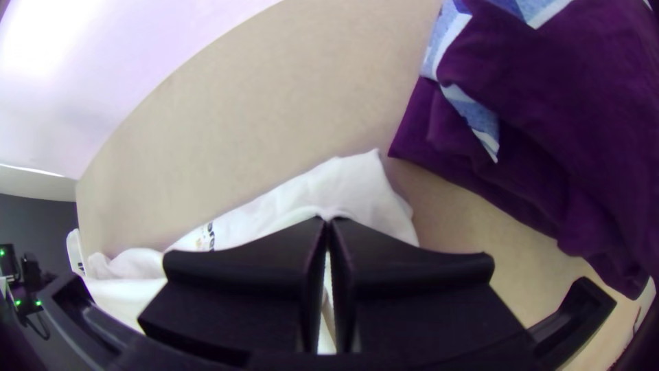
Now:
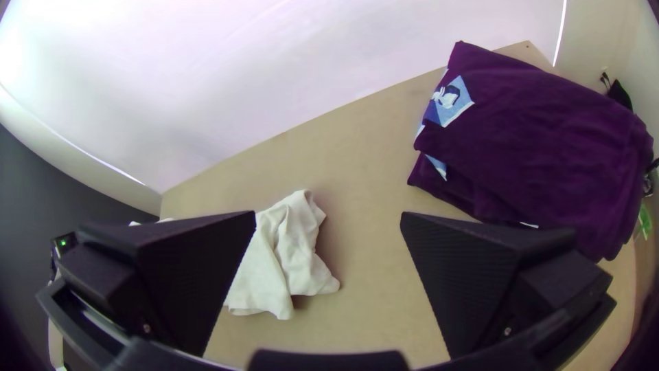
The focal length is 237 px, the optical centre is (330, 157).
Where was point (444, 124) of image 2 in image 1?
[532, 21]
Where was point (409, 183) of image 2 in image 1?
[393, 154]
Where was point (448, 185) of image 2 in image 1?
[494, 171]
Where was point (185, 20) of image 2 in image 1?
out of view
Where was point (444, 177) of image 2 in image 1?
[493, 154]
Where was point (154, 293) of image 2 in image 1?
on the gripper
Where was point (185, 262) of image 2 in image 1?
on the gripper
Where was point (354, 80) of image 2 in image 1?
out of view
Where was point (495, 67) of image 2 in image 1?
out of view
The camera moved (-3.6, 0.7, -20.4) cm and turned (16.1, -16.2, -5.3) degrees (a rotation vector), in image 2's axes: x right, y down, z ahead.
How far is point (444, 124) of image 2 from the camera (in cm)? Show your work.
Same point in image 1: (532, 21)
Lens distortion: too large to triangulate
Depth ~ 24.3 cm
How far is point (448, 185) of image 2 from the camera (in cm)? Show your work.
Same point in image 1: (494, 171)
Lens distortion: too large to triangulate
Depth ~ 27.7 cm
